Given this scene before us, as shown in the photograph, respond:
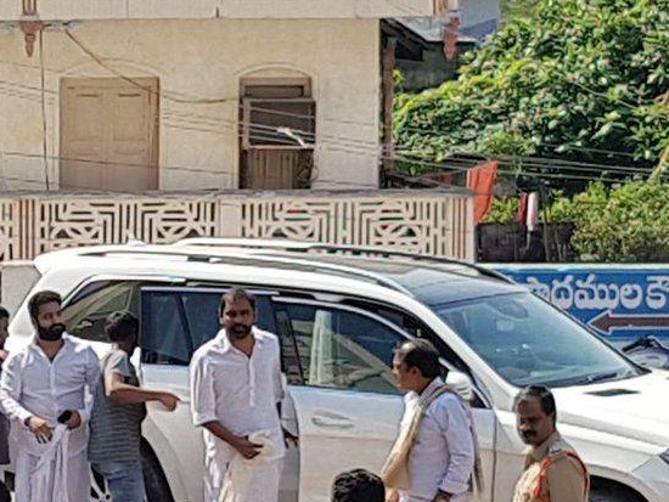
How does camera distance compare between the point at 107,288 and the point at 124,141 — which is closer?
the point at 107,288

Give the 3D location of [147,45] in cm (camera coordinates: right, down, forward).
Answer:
(-200, -220, 2309)

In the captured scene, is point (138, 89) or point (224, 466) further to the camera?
point (138, 89)

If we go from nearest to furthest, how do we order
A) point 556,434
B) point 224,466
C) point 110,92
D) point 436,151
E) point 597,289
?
point 556,434
point 224,466
point 597,289
point 110,92
point 436,151

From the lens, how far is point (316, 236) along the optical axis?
22.3 metres

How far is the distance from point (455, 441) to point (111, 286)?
3.44 metres

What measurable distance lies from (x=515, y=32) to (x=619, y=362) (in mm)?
28351

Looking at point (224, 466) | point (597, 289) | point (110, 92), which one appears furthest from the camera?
point (110, 92)

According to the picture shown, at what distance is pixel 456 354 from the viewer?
1157 cm

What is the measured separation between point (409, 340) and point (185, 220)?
10.7m

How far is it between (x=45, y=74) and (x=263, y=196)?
283 centimetres

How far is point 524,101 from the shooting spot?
35999 mm

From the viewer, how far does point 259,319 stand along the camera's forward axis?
12057mm

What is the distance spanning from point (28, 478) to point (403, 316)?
221cm

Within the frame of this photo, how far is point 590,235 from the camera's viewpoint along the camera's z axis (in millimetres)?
25449

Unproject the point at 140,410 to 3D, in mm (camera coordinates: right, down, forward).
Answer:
(-1036, 852, 11493)

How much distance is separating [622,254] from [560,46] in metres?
13.9

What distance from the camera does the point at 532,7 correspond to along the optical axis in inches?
2888

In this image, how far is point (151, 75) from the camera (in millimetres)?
23226

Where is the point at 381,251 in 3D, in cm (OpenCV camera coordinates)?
(29, 0, 1363)

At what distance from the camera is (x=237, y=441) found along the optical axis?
10.9 metres

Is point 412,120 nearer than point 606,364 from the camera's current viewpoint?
No

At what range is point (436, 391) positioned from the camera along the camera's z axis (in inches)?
390
